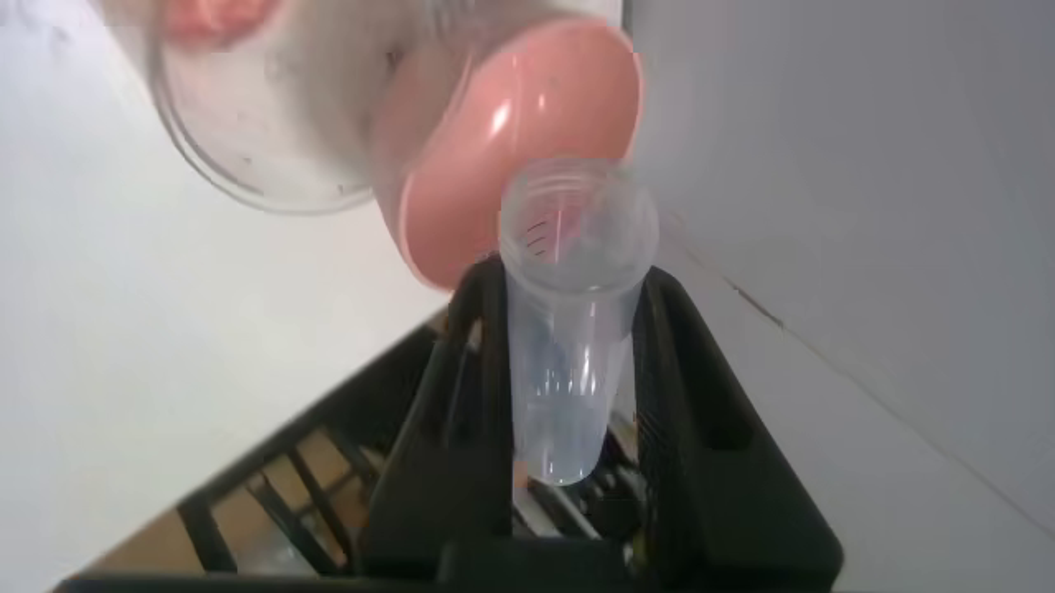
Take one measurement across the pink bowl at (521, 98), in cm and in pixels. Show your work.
Physical size ≈ 12.7 cm
Opposite edges: (382, 210), (616, 29)
Size in the image = √((616 - 382)² + (210 - 29)²) = 296 px
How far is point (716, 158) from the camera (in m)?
0.355
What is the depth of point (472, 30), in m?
0.211
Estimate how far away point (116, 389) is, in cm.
27.2
